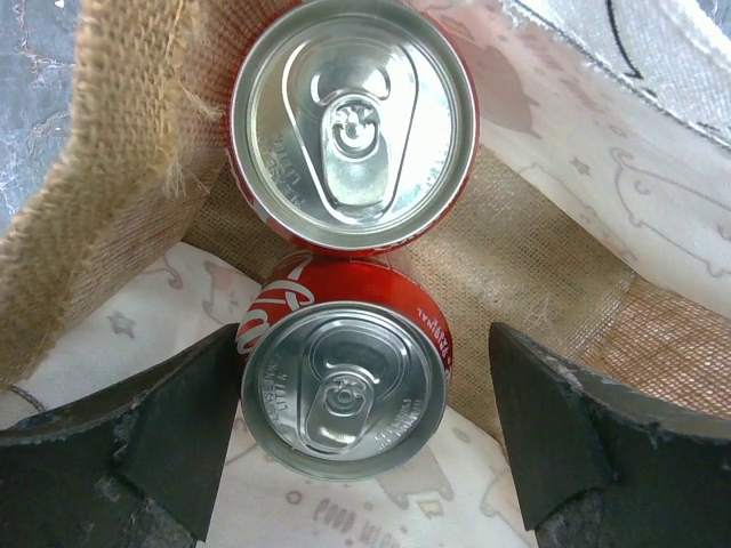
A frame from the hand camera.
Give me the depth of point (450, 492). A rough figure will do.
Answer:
17 centimeters
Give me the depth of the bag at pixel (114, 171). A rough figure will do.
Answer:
7 centimeters
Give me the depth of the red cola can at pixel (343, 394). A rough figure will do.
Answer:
11 centimeters
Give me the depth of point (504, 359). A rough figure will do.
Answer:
13 centimeters
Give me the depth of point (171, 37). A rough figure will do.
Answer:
7 centimeters
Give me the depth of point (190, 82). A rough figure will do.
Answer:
8 centimeters
